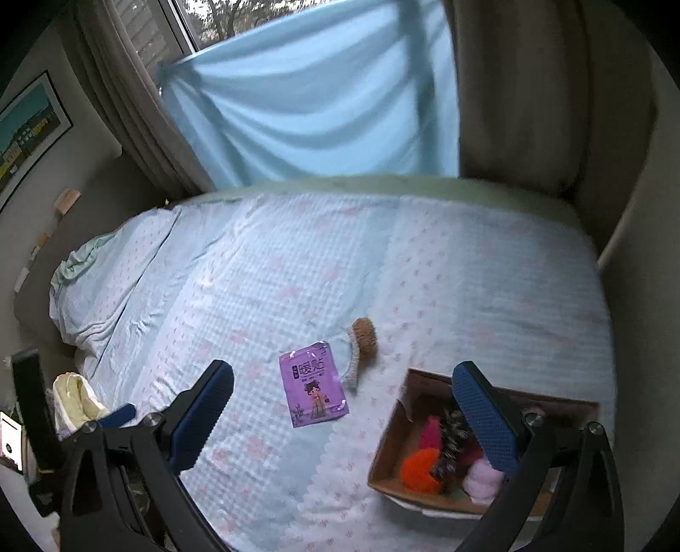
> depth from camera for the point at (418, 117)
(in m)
0.718 m.
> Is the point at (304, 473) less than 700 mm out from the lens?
Yes.
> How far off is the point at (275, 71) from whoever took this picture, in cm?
67.9 cm.
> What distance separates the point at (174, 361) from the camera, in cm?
55.4 cm.
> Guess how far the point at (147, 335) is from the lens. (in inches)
25.2 in.
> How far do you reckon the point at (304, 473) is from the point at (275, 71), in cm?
114.9 cm.
